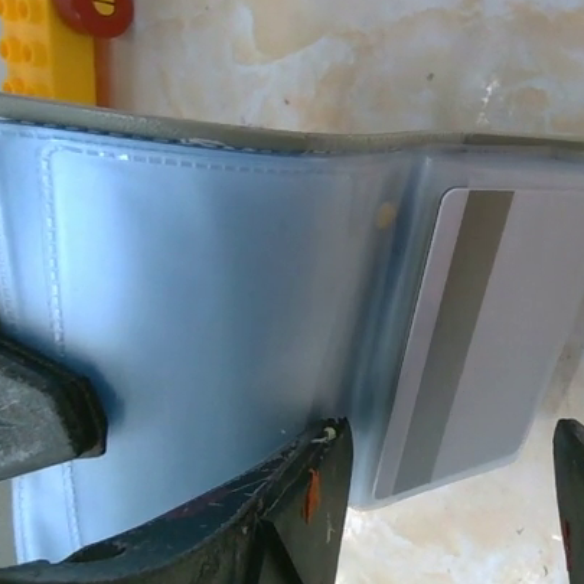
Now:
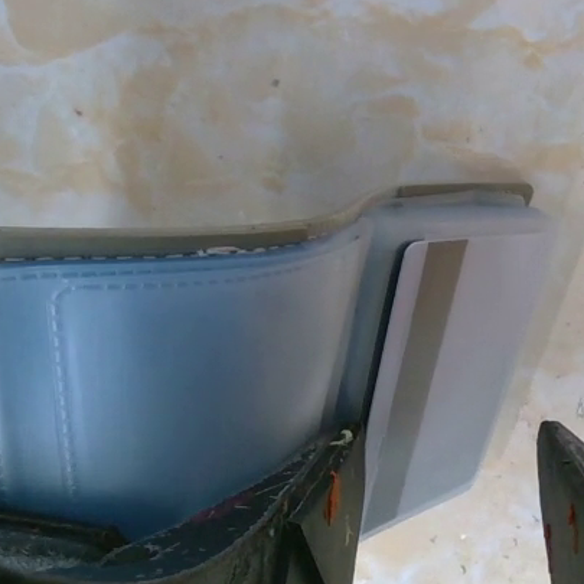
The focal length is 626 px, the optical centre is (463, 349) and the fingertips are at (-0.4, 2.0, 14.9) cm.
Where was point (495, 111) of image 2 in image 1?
out of view
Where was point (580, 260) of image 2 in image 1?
out of view
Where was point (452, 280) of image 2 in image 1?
[495, 238]
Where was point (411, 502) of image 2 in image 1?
[447, 468]
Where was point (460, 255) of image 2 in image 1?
[506, 210]
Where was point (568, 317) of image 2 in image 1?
out of view
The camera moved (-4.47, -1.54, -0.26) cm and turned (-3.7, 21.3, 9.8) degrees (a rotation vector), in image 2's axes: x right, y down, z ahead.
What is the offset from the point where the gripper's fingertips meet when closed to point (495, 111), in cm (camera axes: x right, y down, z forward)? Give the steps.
In image 1: out of view, so can't triangulate
Depth by eye ~ 18.2 cm
Right of the camera = (x - centre x) * depth / focal length = (495 - 463) * 18.2 / 626 = 0.9 cm
Down from the camera = (y - centre y) * depth / focal length = (111 - 349) * 18.2 / 626 = -6.9 cm
From the fingertips = (right, down, depth) - fingertips = (0.9, -6.9, 18.2) - (-0.4, 2.0, 14.9) = (1.3, -8.9, 3.3) cm
Between the fingers? no
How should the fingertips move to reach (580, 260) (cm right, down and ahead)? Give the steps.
In image 1: out of view, so can't triangulate
Depth by eye ~ 19.5 cm
Right of the camera = (x - centre x) * depth / focal length = (580 - 463) * 19.5 / 626 = 3.6 cm
Down from the camera = (y - centre y) * depth / focal length = (260 - 349) * 19.5 / 626 = -2.8 cm
From the fingertips = (right, down, depth) - fingertips = (3.6, -2.8, 19.5) - (-0.4, 2.0, 14.9) = (4.0, -4.8, 4.6) cm
Between the fingers? no
